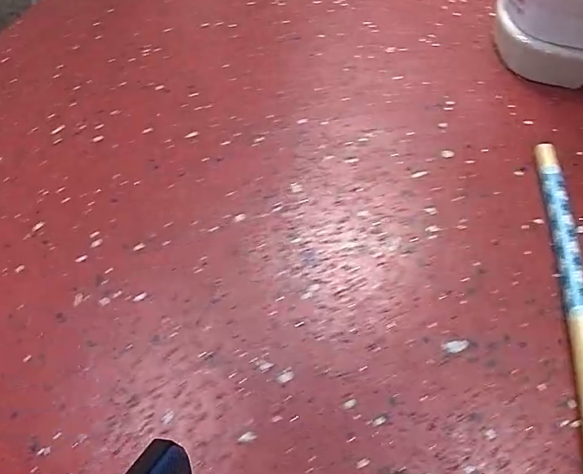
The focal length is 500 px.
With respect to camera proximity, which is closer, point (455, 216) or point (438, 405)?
point (438, 405)

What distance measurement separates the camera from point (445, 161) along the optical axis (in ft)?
0.63

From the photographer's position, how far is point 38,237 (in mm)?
196

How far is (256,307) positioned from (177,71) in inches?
6.29

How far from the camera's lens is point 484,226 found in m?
0.17

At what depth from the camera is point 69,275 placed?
18.0cm

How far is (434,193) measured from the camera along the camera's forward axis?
18.0 cm

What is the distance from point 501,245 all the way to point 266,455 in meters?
0.10

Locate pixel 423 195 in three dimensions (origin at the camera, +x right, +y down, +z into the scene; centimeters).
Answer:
(4.8, -1.6, 18.0)

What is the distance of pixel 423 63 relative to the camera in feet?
0.78

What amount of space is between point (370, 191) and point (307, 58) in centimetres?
10.3

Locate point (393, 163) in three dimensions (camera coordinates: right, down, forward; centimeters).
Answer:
(3.9, -2.9, 19.2)

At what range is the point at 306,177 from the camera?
19.3cm

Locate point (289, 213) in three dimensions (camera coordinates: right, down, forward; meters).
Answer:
(-0.001, -0.008, 0.183)

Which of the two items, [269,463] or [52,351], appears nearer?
[269,463]

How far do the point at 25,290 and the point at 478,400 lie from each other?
16.8cm

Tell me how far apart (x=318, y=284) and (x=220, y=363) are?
0.131ft

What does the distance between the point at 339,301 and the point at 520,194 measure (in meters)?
0.08

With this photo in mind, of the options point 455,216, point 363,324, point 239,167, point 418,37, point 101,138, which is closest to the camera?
point 363,324

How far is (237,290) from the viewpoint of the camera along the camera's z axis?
0.539 feet

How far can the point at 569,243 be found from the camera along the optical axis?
151 mm

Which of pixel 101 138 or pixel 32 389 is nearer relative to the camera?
pixel 32 389

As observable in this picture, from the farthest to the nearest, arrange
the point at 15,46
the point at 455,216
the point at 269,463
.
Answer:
the point at 15,46
the point at 455,216
the point at 269,463
